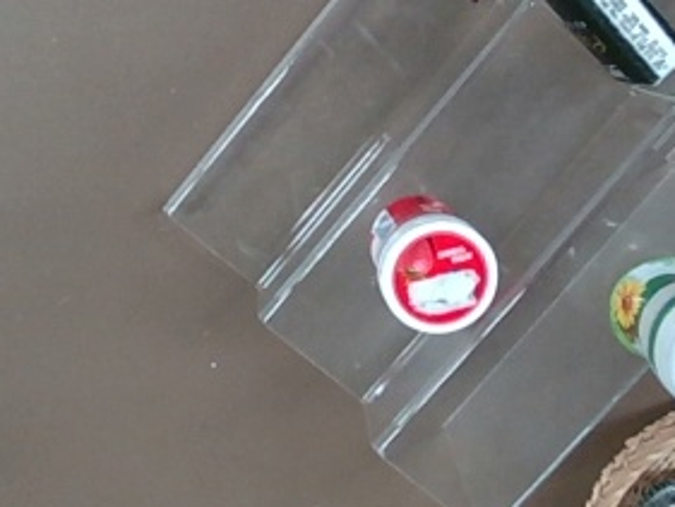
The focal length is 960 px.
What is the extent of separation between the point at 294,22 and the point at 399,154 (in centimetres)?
10.3

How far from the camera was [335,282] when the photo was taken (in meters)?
0.591

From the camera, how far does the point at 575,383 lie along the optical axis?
0.526 m

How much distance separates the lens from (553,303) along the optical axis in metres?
0.527

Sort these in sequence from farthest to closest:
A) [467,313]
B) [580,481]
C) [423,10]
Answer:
[580,481] > [423,10] > [467,313]

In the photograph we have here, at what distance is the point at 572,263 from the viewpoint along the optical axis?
1.755ft

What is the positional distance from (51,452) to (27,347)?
7.3 centimetres

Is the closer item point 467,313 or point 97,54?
point 467,313

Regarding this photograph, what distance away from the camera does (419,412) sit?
1.829ft

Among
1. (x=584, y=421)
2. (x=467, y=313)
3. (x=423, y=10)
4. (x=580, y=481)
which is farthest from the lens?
(x=580, y=481)

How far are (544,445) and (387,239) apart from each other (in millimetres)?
174

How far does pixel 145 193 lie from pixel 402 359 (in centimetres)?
18.8

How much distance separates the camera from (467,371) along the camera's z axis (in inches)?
23.04

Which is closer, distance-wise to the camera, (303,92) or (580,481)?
(303,92)

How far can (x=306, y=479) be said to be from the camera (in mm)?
638

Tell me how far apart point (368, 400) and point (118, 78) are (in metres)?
0.248

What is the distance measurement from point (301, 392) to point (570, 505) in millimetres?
212

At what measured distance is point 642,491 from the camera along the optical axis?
0.630 meters

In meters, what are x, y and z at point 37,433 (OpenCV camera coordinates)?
(-0.195, 0.117, 0.622)

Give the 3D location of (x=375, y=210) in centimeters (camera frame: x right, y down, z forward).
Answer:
(2.3, -2.6, 57.3)

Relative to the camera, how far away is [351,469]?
2.095 feet

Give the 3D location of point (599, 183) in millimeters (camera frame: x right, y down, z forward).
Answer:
(157, -42, 573)
